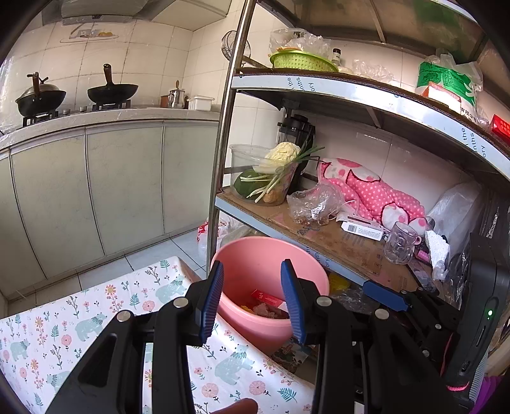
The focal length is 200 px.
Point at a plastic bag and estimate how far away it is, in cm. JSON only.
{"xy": [310, 207], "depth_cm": 48.4}
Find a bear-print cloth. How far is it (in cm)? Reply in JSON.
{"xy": [374, 200], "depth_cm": 57.5}
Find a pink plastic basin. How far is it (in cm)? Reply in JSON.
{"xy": [252, 260], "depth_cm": 45.6}
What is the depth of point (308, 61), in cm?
38.5
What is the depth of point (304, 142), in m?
0.59
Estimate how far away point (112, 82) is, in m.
0.59
